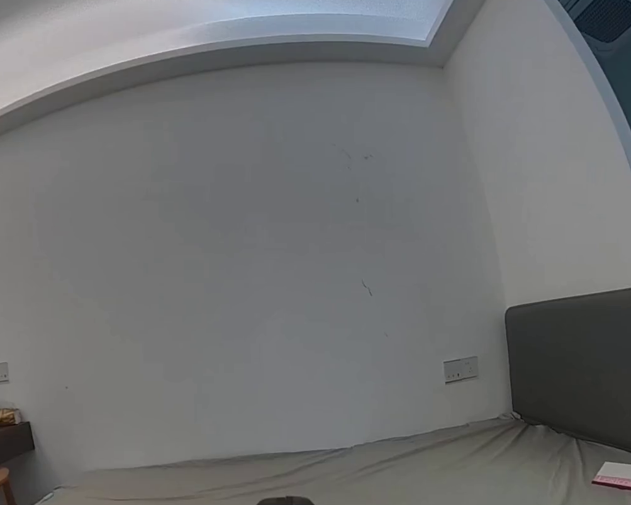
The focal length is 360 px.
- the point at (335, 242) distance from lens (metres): 1.53
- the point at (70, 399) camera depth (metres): 1.23
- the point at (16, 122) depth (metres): 1.48
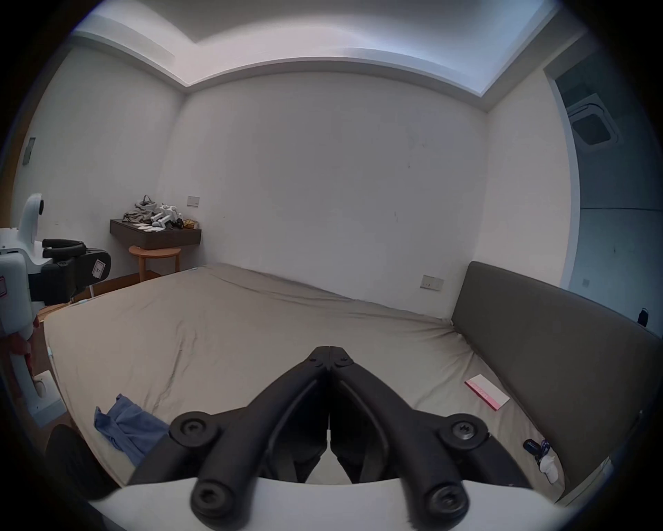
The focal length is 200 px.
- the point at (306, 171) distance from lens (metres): 1.35
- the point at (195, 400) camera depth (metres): 0.36
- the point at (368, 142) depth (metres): 1.24
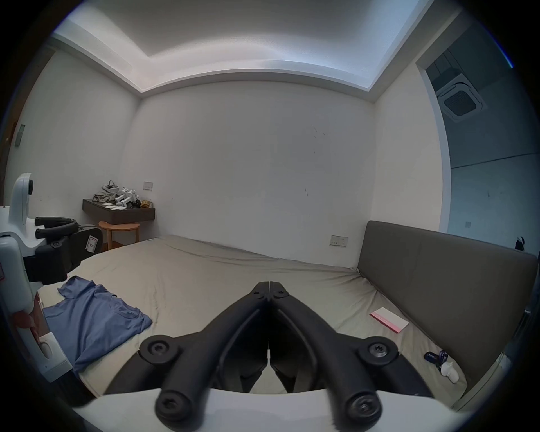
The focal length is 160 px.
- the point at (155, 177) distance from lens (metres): 1.54
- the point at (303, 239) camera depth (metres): 1.44
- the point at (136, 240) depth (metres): 1.24
